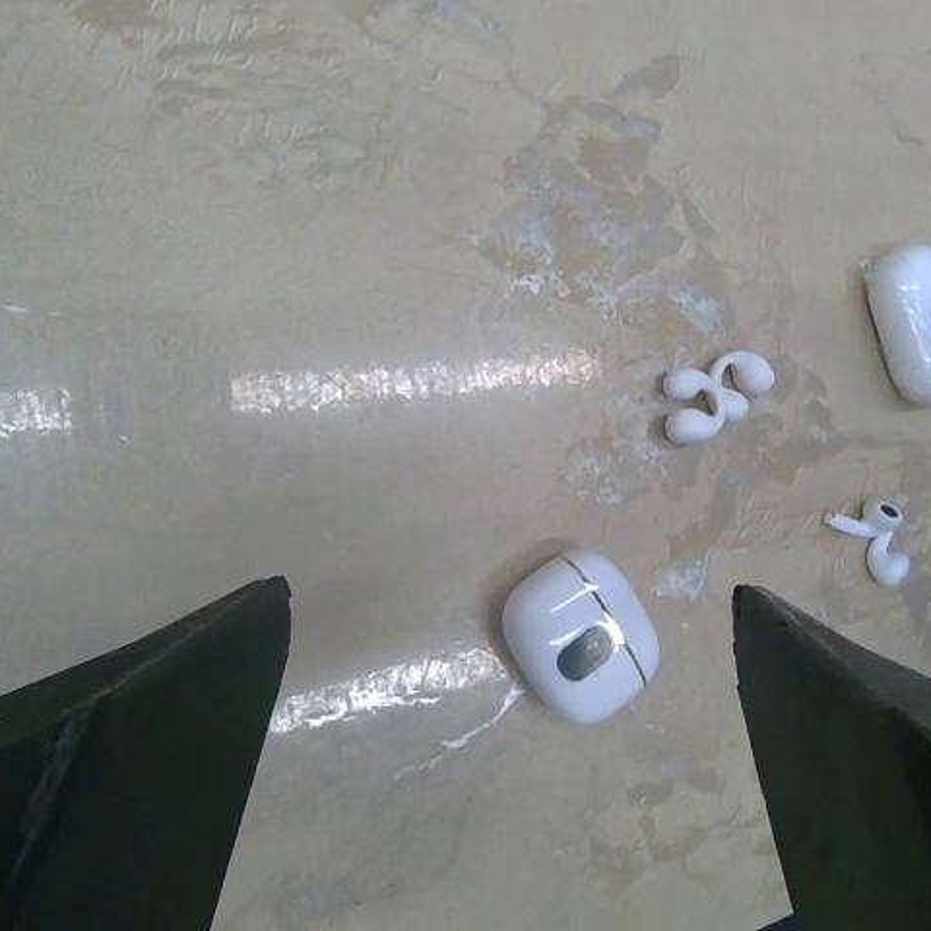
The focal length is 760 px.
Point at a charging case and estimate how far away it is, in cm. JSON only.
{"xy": [582, 637], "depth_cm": 23.8}
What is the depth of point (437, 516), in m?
0.245
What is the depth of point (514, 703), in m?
0.253
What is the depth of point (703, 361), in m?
0.287
